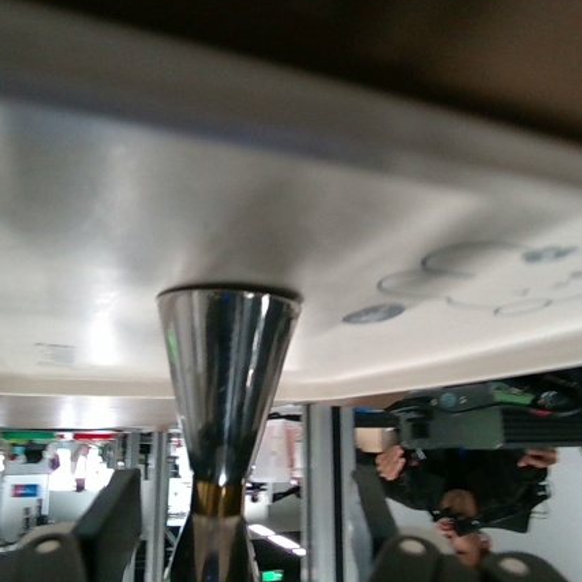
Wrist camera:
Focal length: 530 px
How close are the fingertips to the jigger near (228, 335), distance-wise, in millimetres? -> 62 mm in a straight line.
